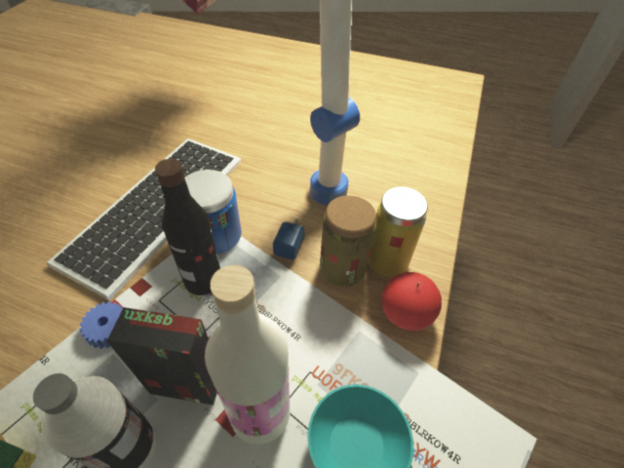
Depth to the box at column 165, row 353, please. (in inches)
15.9
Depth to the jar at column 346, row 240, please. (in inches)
21.7
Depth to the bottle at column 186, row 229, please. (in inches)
20.1
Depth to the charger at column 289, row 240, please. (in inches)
25.5
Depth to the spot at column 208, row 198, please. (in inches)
23.4
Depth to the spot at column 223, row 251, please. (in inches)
26.1
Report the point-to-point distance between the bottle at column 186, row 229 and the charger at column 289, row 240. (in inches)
7.2
